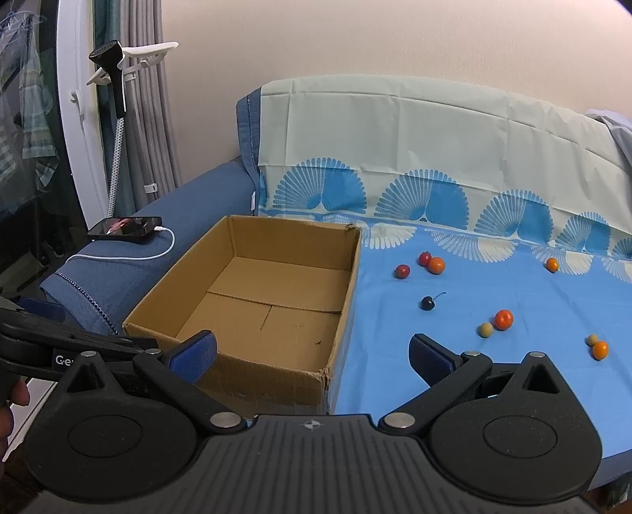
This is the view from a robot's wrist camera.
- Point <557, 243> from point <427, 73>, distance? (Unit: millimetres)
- About 671 mm.
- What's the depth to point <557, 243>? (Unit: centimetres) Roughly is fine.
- About 69 cm.
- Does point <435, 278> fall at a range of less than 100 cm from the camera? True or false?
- True.
